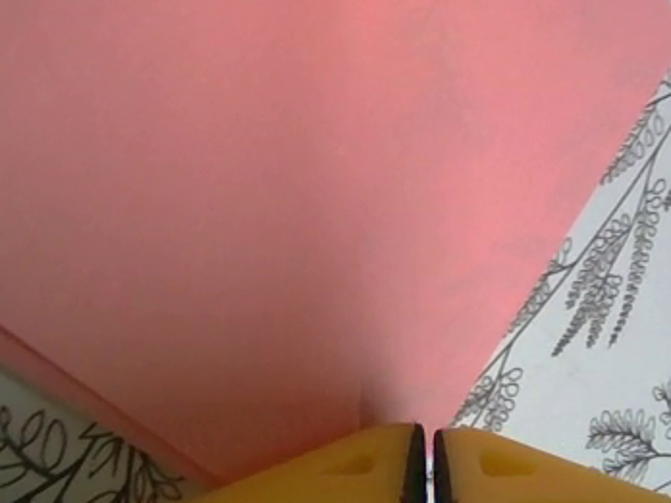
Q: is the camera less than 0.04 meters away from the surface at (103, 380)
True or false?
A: false
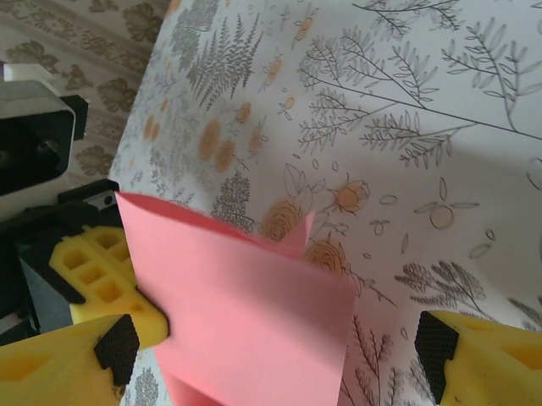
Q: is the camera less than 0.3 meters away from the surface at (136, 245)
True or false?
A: true
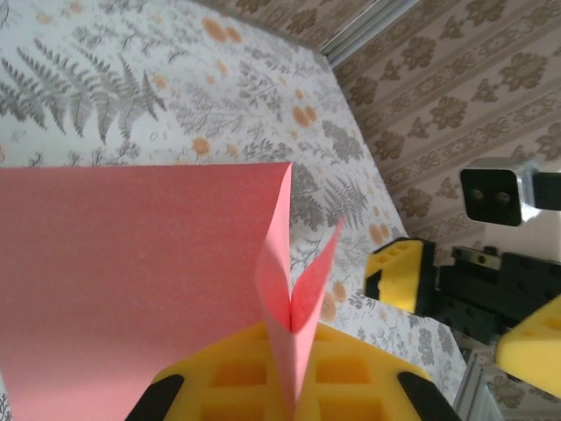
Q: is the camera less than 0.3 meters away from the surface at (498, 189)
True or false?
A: true
